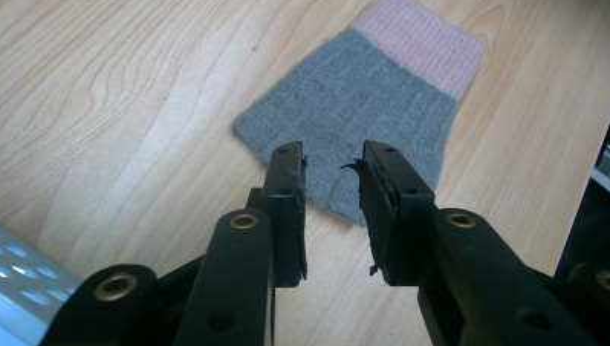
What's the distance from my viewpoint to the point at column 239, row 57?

202 millimeters

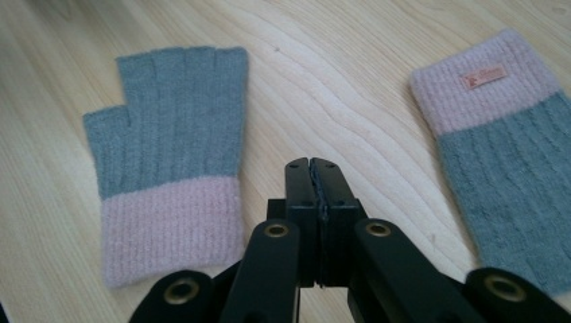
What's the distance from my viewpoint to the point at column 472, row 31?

217 millimeters

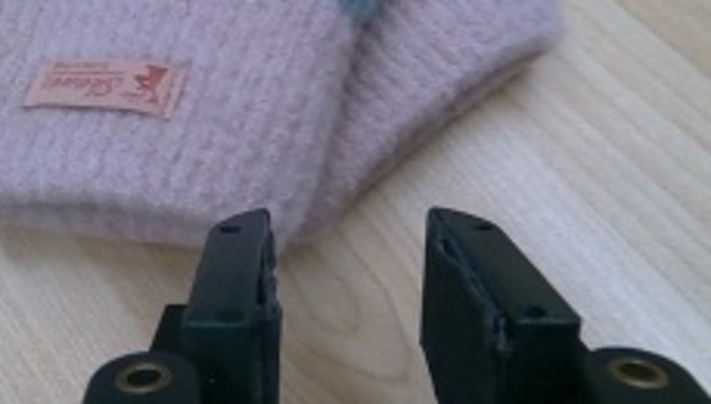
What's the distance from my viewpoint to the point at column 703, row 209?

150 millimeters

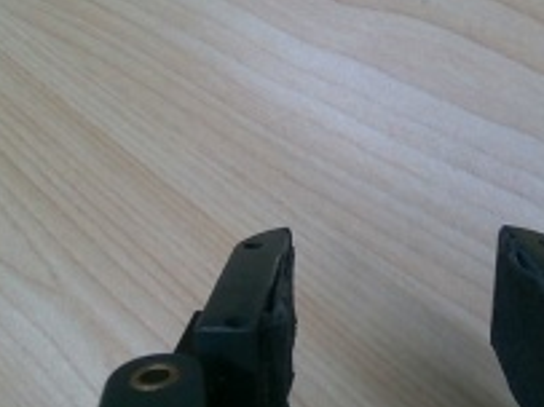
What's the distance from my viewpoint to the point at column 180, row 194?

153 millimeters

